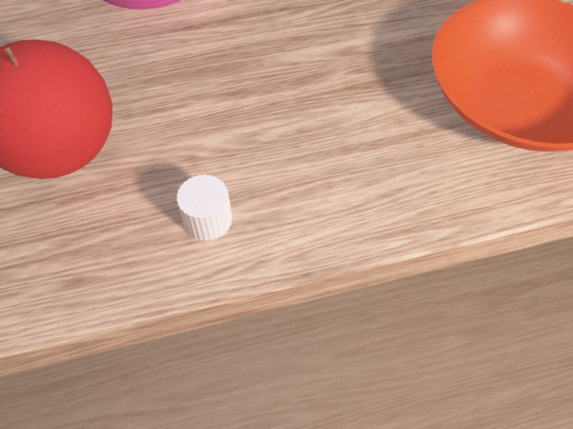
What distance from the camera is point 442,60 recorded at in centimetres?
37.4

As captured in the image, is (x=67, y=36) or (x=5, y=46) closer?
(x=5, y=46)

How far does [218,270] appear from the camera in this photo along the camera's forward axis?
32.6cm

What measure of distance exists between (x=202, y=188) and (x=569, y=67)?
10.04 inches

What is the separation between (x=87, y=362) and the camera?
94.4cm

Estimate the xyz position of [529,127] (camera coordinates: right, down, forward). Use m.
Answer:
(0.151, -0.054, 0.371)

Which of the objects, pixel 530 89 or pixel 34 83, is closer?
pixel 34 83

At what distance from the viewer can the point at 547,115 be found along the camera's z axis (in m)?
0.376

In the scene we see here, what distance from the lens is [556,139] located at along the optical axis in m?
0.361

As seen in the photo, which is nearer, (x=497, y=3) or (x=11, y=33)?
(x=497, y=3)

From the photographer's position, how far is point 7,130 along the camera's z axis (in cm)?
30.2

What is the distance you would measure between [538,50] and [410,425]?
65.6 cm

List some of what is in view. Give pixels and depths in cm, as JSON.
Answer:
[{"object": "bowl", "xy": [511, 71], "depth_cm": 39.5}]

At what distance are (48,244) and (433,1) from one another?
0.313 m

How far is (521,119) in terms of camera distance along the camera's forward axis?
1.227 ft

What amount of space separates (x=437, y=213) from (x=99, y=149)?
7.80 inches

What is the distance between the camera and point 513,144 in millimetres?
336

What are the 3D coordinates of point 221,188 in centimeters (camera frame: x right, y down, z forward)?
(-3.5, -1.4, 32.2)
